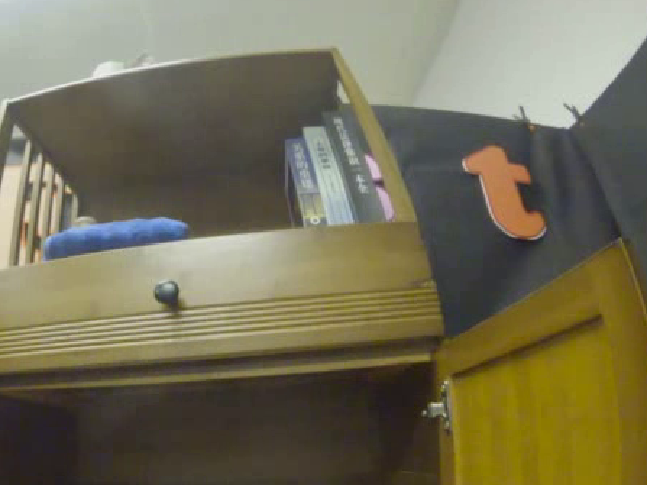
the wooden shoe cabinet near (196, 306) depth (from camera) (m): 0.449
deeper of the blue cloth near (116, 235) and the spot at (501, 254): spot at (501, 254)
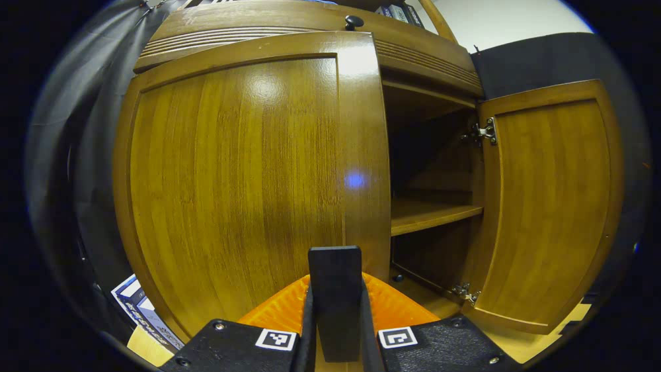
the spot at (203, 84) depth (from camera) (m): 0.134
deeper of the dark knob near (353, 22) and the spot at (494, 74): spot at (494, 74)
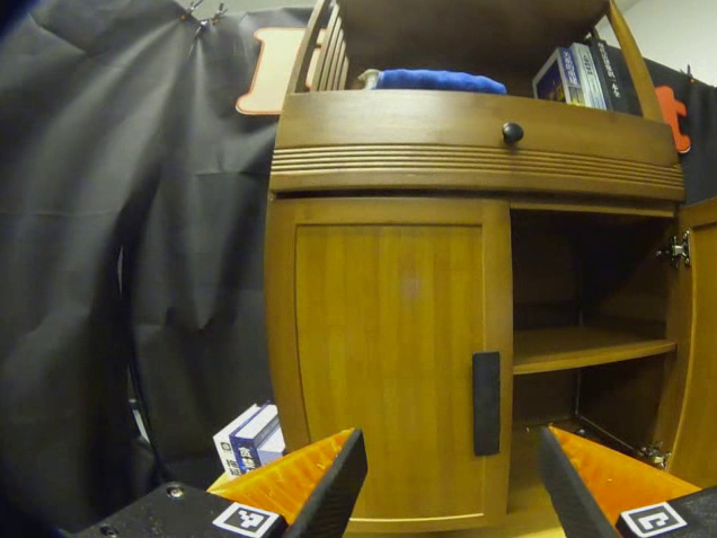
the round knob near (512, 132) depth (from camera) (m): 0.343
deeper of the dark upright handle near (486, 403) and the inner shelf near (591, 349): inner shelf
